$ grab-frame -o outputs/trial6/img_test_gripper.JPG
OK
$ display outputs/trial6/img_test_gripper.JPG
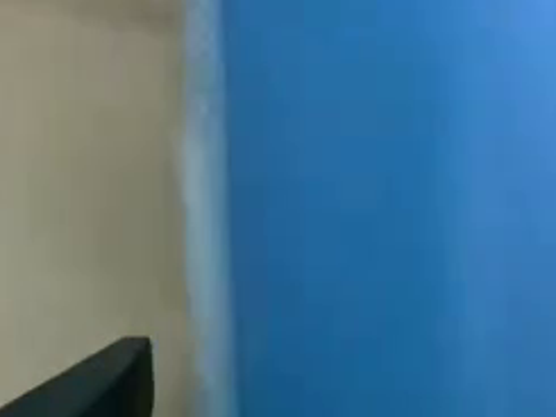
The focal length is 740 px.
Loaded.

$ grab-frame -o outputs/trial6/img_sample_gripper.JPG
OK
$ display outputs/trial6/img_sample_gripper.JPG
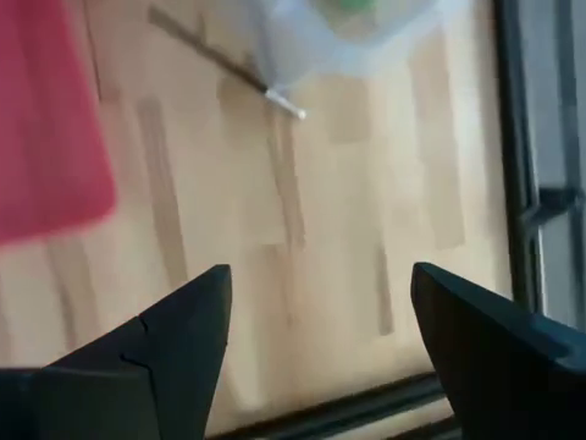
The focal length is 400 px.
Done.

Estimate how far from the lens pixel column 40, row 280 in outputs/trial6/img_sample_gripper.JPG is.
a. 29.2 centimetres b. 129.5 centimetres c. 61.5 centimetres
a
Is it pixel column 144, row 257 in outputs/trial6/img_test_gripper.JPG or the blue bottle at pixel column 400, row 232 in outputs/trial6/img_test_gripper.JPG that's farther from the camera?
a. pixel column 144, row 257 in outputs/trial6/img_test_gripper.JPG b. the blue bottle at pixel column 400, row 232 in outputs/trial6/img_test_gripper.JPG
a
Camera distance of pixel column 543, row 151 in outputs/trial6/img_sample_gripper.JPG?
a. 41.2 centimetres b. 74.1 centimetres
a
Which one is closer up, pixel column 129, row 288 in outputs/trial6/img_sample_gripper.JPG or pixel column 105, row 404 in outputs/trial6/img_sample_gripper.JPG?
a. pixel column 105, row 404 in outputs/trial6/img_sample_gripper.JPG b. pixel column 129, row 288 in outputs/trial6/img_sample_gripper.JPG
a
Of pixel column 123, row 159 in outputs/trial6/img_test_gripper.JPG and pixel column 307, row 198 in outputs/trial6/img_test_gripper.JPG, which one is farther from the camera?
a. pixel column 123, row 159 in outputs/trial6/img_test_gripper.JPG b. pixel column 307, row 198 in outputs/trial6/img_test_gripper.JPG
a
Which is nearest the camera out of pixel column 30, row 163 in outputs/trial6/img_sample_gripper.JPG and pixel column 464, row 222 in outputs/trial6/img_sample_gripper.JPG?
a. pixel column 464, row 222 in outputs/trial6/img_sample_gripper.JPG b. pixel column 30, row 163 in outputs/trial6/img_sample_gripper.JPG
b
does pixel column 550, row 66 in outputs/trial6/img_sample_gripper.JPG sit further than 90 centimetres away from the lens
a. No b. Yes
a
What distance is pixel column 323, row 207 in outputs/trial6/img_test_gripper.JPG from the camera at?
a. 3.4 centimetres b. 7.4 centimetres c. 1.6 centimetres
b
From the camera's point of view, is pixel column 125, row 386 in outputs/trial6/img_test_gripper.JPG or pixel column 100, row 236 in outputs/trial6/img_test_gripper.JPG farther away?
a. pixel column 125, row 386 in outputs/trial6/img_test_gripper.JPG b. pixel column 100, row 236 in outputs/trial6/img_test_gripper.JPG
b
